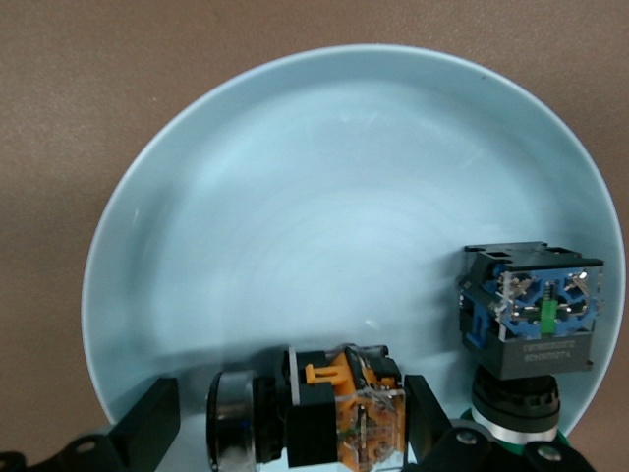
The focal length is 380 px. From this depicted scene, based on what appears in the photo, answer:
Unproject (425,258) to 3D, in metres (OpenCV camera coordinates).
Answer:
(0.041, 0.007, 0.145)

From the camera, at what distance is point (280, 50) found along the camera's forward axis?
0.411 feet

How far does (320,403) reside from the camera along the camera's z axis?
121 mm

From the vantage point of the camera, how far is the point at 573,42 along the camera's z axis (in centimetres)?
13.2

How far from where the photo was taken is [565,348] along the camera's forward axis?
12.5cm

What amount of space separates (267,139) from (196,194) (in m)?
0.031

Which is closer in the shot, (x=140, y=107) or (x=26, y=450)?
(x=140, y=107)

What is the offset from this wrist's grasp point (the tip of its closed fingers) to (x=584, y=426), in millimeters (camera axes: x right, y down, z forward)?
(134, 24, 10)

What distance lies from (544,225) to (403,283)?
0.188 ft

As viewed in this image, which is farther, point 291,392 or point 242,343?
point 242,343

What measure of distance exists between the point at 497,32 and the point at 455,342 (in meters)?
0.115

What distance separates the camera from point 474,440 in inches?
4.00

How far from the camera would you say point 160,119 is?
0.419 feet

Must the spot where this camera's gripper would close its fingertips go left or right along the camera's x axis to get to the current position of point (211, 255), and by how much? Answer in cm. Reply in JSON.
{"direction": "left", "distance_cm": 2.8}

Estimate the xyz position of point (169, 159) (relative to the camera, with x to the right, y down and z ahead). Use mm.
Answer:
(-47, -26, 120)

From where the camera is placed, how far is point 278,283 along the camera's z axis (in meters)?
0.143

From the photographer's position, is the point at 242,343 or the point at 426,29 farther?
the point at 242,343

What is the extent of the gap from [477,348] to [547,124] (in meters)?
0.079

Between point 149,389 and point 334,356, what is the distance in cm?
6.9

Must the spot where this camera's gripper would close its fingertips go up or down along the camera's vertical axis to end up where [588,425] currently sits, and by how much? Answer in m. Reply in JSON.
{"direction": "down", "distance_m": 0.023}

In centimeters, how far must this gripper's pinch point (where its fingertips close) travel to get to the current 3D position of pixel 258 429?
4.2

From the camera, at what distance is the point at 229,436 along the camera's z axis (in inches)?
4.77

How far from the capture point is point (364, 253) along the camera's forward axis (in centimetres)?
14.3

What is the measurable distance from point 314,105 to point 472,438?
0.362 ft

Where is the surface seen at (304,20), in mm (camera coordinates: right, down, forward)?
(-4, -72, 123)
